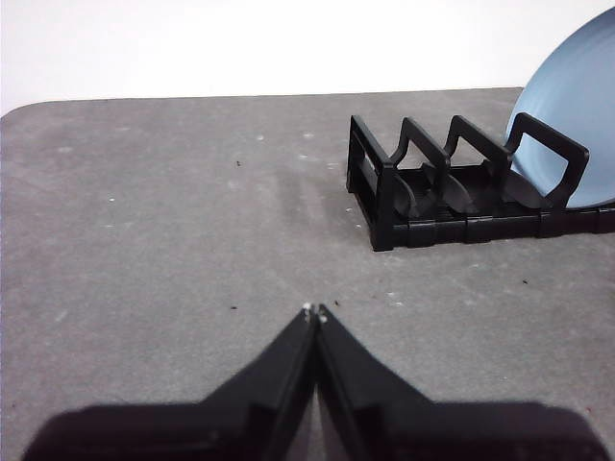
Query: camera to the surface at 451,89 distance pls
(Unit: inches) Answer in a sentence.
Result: The distance from the camera to the surface at 451,89 is 31.7 in.
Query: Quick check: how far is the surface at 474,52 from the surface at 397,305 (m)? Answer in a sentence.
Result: A straight line from the surface at 474,52 to the surface at 397,305 would be 0.638 m long.
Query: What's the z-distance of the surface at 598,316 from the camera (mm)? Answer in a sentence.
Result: The distance from the camera to the surface at 598,316 is 304 mm.
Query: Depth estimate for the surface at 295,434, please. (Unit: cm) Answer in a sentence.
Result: The camera is separated from the surface at 295,434 by 9.2 cm.
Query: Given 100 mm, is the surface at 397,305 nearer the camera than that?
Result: nope
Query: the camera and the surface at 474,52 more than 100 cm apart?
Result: nope
